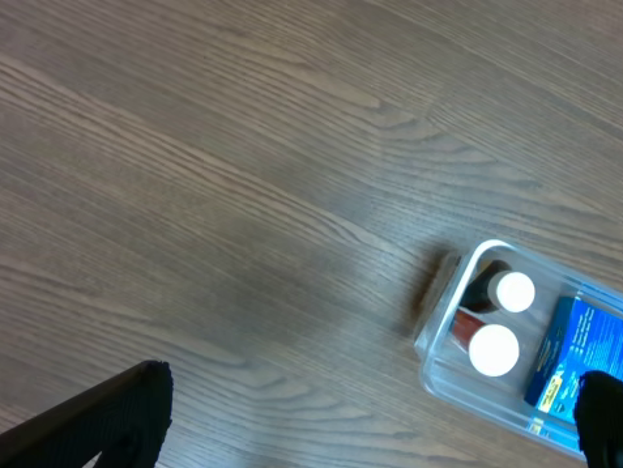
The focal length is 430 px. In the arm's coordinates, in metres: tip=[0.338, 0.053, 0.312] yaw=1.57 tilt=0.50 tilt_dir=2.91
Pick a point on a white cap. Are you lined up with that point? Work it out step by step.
White cap: at (494, 344)
Spot straight below the gripper: (329, 281)
Gap right in the image ≈ 0.106 m
Gap up in the image ≈ -0.031 m
Image right, in the arm's axes = (cos(yaw), sin(yaw)) = (cos(1.57), sin(1.57)) = (0.001, 1.000)
Image up, in the arm's axes = (-sin(yaw), cos(yaw)) = (-1.000, 0.001)
Move = gap right * image right + gap up * image up = 0.106 * (0.001, 1.000) + (-0.031) * (-1.000, 0.001) = (0.031, 0.106) m
Target = tip + move = (0.338, 0.053) + (0.031, 0.106) = (0.369, 0.159) m
Distance to move = sqrt(0.031^2 + 0.106^2) = 0.110 m
Lined up (within 0.02 m)? 0.110 >= 0.02, so no
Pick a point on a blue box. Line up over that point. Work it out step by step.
Blue box: at (593, 341)
Spot straight below the gripper: (329, 281)
Gap right in the image ≈ 0.249 m
Gap up in the image ≈ -0.053 m
Image right, in the arm's axes = (cos(yaw), sin(yaw)) = (cos(1.57), sin(1.57)) = (0.001, 1.000)
Image up, in the arm's axes = (-sin(yaw), cos(yaw)) = (-1.000, 0.001)
Move = gap right * image right + gap up * image up = 0.249 * (0.001, 1.000) + (-0.053) * (-1.000, 0.001) = (0.053, 0.249) m
Target = tip + move = (0.338, 0.053) + (0.053, 0.249) = (0.391, 0.302) m
Distance to move = sqrt(0.053^2 + 0.249^2) = 0.255 m
Already lined up (within 0.02 m)? 0.255 >= 0.02, so no
